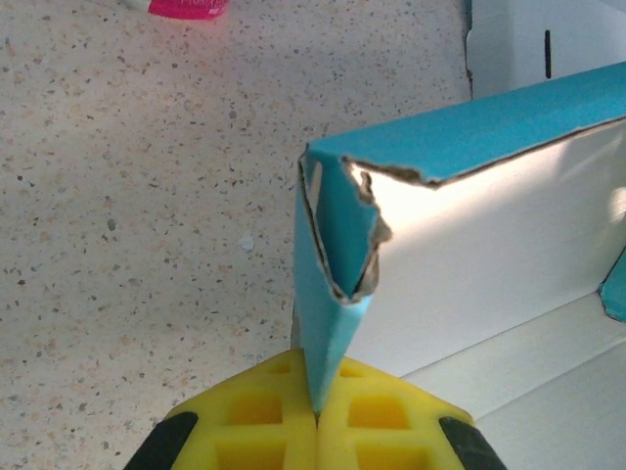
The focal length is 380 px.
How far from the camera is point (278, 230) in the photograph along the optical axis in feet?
0.670

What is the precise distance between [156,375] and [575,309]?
211 millimetres

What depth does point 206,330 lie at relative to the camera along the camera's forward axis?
180 mm

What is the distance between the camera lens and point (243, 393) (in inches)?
2.78

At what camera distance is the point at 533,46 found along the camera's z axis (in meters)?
0.281

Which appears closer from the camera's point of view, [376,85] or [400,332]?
[400,332]

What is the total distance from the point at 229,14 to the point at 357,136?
0.654 ft

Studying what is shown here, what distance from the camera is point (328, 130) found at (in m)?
0.230

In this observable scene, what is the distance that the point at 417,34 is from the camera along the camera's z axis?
0.906 ft

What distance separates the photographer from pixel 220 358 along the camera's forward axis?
180 mm

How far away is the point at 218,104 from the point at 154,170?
0.052 metres

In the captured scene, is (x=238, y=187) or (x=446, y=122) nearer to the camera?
(x=446, y=122)

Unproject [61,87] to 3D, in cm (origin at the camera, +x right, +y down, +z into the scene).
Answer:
(-11.9, -6.9, 17.8)

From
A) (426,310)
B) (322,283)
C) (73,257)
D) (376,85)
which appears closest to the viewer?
(322,283)

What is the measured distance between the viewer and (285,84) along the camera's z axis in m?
0.225

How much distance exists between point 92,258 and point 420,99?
22.3 cm

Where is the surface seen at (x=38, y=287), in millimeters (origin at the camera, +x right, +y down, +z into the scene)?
(-115, 22, 159)

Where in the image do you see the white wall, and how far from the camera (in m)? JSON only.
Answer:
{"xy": [489, 255], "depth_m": 0.141}
